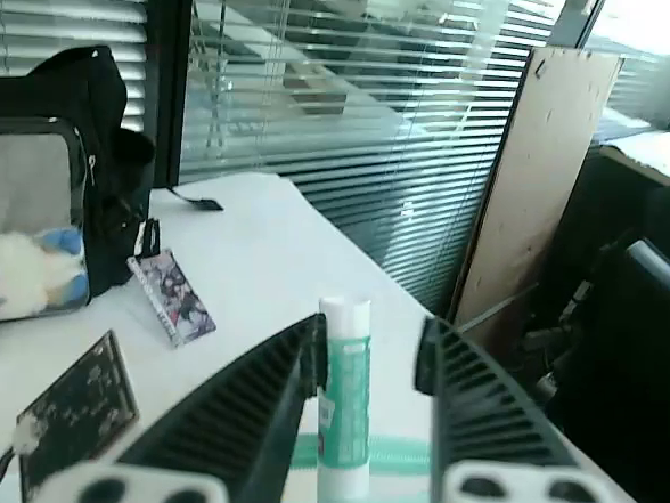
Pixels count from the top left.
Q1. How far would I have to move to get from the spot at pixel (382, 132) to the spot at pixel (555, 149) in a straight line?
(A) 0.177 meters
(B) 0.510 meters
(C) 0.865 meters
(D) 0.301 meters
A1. B

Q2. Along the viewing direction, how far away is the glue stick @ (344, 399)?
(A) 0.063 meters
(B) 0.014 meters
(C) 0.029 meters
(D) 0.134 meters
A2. D

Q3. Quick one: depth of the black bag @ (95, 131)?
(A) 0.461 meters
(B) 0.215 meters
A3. A

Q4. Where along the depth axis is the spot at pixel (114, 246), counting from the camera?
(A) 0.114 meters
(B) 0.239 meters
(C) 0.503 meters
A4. C

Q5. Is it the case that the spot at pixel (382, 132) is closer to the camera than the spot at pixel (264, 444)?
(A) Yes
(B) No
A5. B

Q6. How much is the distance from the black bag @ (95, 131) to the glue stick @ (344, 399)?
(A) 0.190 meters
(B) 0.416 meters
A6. B

